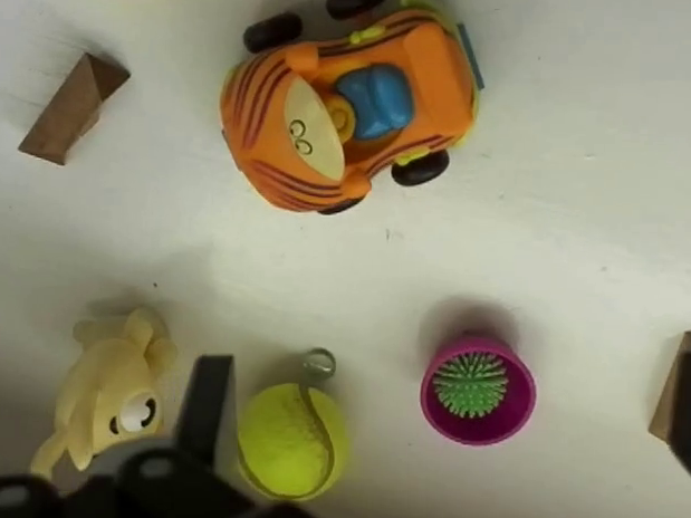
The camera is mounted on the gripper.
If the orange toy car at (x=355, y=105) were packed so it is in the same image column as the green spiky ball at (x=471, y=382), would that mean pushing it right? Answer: yes
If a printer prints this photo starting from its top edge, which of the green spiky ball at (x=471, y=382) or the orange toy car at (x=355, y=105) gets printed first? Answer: the orange toy car
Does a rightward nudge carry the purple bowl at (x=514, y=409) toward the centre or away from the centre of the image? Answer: away from the centre
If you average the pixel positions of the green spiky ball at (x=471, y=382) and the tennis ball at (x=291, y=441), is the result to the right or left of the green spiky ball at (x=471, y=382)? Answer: left
